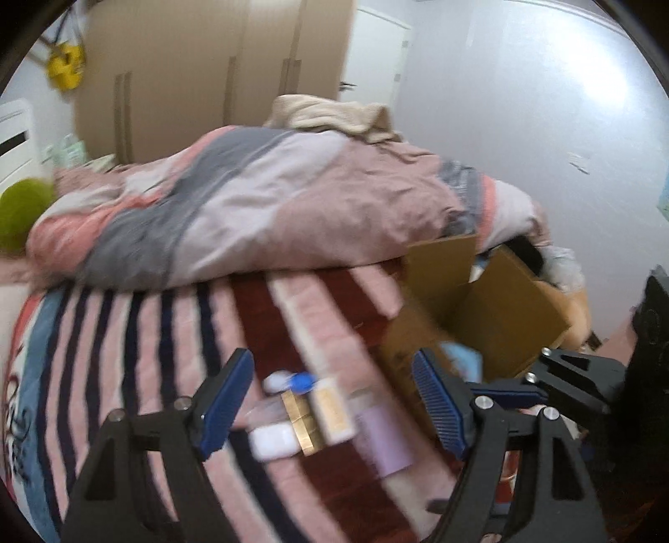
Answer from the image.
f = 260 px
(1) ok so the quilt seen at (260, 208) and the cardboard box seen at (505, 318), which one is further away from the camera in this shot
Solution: It would be the quilt.
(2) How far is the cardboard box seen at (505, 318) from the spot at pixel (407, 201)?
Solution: About 12.1 inches, straight-line.
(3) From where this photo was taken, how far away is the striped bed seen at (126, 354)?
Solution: It's 11.0 inches away.
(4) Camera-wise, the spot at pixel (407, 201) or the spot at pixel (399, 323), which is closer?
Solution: That would be the spot at pixel (399, 323).
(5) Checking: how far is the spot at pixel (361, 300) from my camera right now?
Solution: Approximately 17.0 inches.
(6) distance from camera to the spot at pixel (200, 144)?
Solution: Estimated at 22.4 inches.
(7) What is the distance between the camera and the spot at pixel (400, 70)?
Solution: It's 83.6 inches away.
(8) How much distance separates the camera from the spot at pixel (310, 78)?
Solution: Roughly 59.4 inches from the viewpoint.
